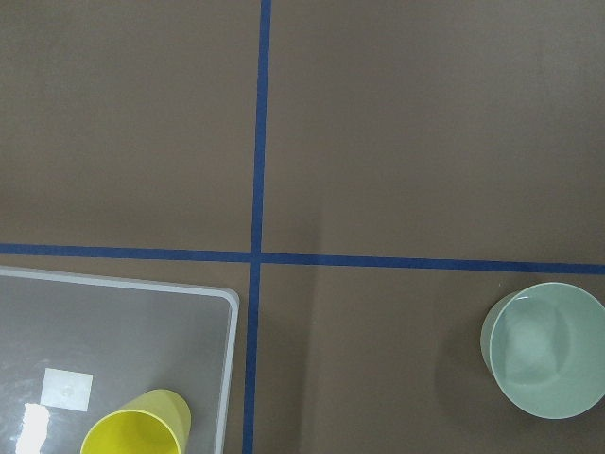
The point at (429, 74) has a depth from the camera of 440 mm.
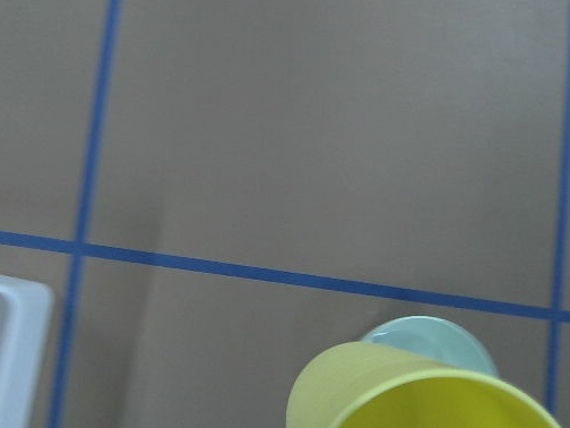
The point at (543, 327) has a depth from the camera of 458 mm.
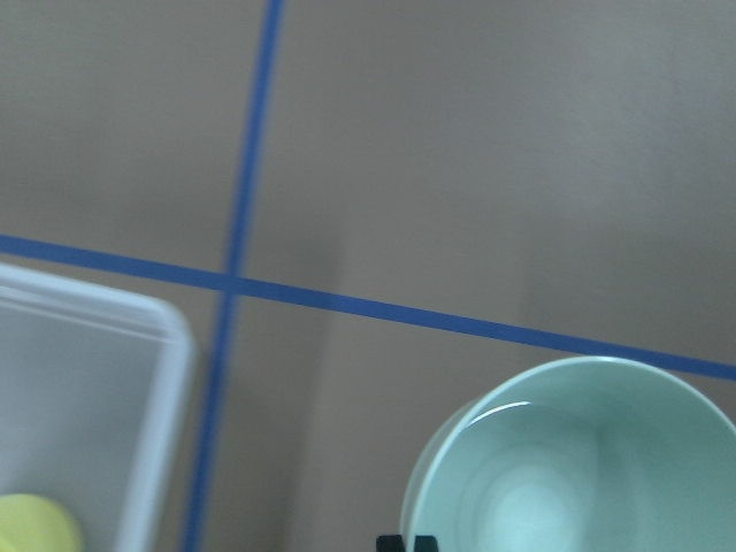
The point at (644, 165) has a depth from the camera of 395 mm.
